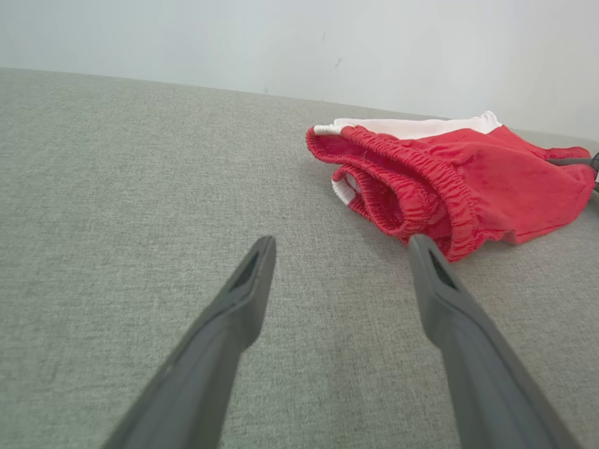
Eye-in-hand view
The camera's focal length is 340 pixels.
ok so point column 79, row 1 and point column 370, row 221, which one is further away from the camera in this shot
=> Point column 79, row 1.
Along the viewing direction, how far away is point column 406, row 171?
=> 18.4 centimetres.
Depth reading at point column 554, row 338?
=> 16.8 centimetres.
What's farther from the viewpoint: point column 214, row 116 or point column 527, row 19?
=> Point column 527, row 19.
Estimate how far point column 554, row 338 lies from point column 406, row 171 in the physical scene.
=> 12.3 centimetres.
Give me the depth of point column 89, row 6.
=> 48.5 centimetres.
